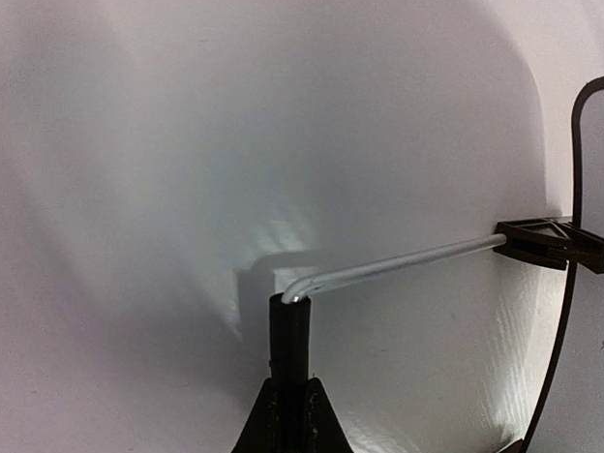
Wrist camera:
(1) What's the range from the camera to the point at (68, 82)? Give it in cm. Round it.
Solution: 7 cm
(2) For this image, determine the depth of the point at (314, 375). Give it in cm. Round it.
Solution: 10 cm
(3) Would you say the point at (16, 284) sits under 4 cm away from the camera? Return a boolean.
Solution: False
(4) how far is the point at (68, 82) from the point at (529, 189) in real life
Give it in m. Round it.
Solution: 0.19 m
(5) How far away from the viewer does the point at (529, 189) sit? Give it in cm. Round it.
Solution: 13 cm
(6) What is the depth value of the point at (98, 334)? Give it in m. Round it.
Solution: 0.08 m
